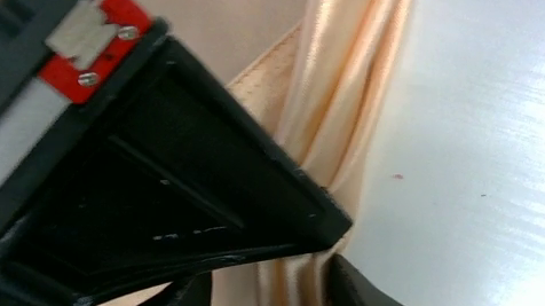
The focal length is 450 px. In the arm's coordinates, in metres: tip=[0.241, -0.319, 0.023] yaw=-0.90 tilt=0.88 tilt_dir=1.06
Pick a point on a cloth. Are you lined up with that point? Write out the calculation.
Cloth: at (309, 6)
Where the gripper would land, going straight down: (268, 264)
Error right in the picture ≈ 0.014 m
Error up in the picture ≈ 0.082 m
Picture right, in the arm's axes = (cos(yaw), sin(yaw)) = (cos(-0.90), sin(-0.90)) = (0.622, -0.783)
Picture up, in the arm's axes = (-sin(yaw), cos(yaw)) = (0.783, 0.622)
Move = error right · picture right + error up · picture up = 0.014 · (0.622, -0.783) + 0.082 · (0.783, 0.622) = (0.073, 0.040) m
Goal = tip + move = (0.241, -0.319) + (0.073, 0.040) = (0.314, -0.279) m
Length of the move = √(0.073² + 0.040²) = 0.083 m
Lined up (within 0.02 m)? 0.083 ≥ 0.02, so no
